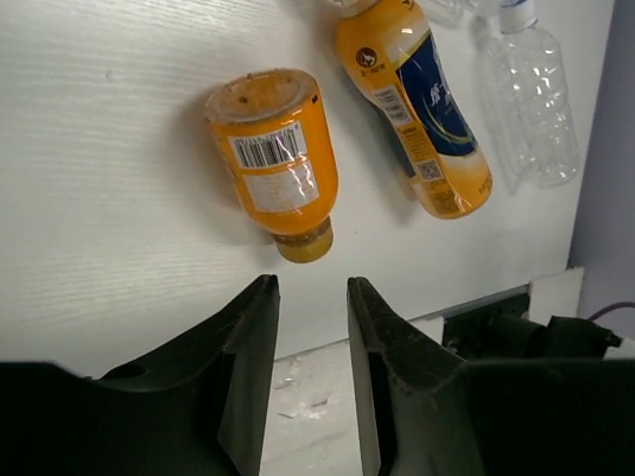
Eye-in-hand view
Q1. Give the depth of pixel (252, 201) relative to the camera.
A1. Around 26.0 centimeters.

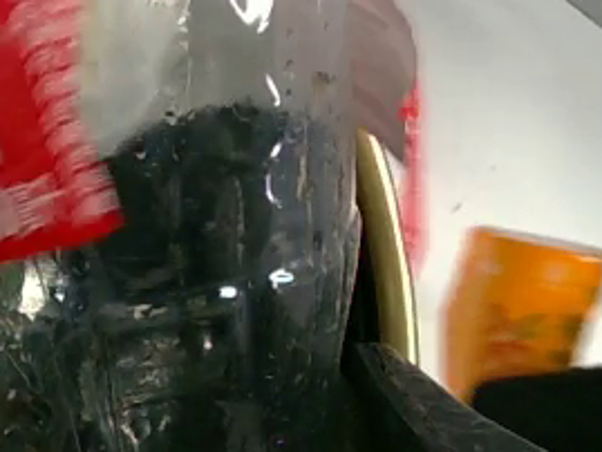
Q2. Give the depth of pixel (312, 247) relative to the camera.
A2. Around 12.6 centimeters.

